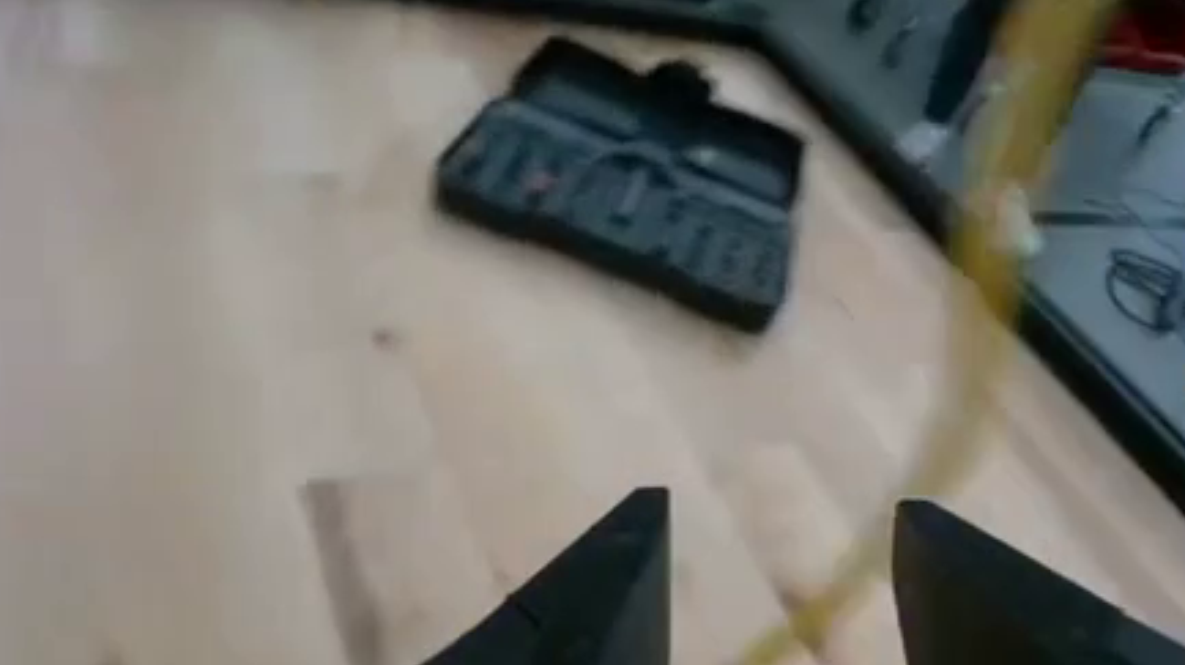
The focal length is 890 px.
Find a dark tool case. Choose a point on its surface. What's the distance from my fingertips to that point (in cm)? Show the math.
Where the fingertips would meet: pixel (791, 530), depth ≈ 10.9 cm
Dark tool case: pixel (606, 168), depth ≈ 40.6 cm
Ahead = object depth − fingertip depth = 40.6 − 10.9 = 29.7 cm
Right of the fingertips ≈ -5.6 cm
Down from the fingertips ≈ -11.5 cm
Straight-line distance = √(ahead² + right² + down²) = √(29.7² + (-5.6)² + (-11.5)²) = 32.3 cm
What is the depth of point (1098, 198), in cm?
285.9
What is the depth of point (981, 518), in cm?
35.3
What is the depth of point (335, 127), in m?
0.392
